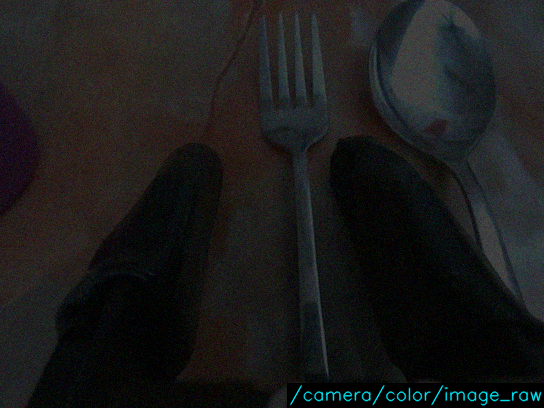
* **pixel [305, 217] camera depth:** 9.4 cm
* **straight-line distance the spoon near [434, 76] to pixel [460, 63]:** 0.9 cm
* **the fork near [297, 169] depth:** 10.4 cm
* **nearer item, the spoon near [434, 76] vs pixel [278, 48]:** the spoon near [434, 76]
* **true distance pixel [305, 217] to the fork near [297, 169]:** 1.7 cm
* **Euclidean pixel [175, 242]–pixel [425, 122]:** 8.3 cm
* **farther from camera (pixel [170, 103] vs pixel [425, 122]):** pixel [170, 103]
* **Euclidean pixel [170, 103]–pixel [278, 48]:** 4.7 cm
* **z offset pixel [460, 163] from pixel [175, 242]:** 4.1 cm
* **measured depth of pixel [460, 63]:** 10.5 cm
